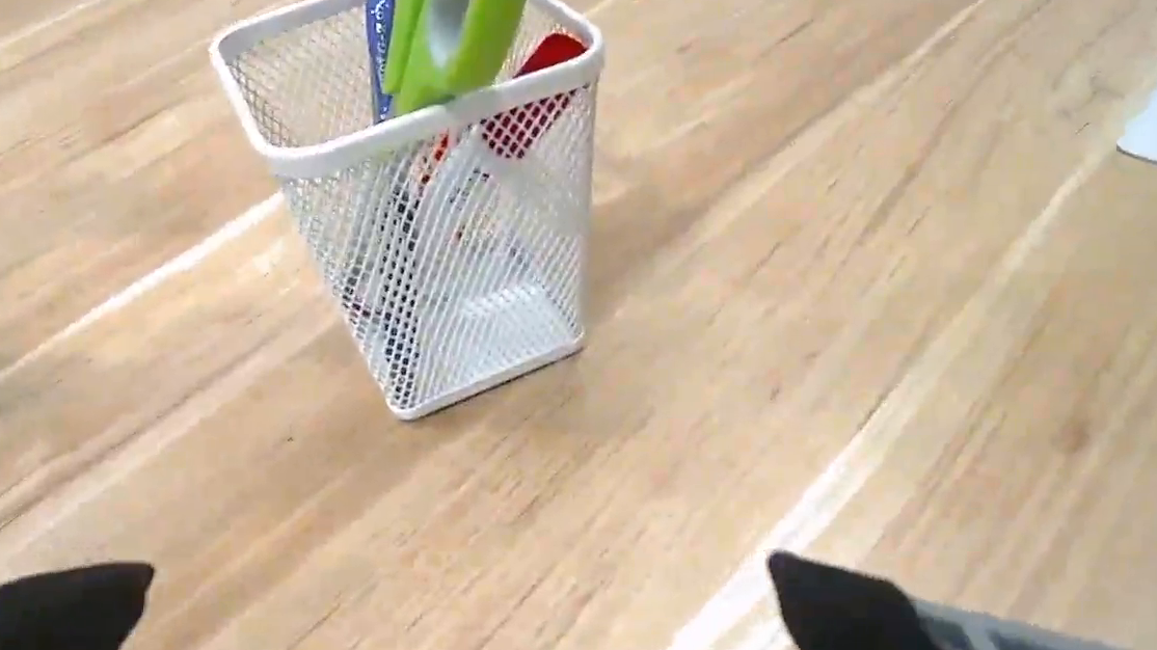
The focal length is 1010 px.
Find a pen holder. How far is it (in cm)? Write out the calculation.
Pixel: (445, 217)
Edge pixels: (300, 233), (594, 107)
Apparent size = √((594 − 300)² + (233 − 107)²) = 320 px
Physical size ≈ 8.4 cm
Distance from the camera = focal length × physical size / apparent size = 1010 × 8.4 / 320 = 26.5 cm
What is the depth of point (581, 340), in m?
0.327
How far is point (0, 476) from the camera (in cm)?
33.6
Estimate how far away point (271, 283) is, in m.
0.396
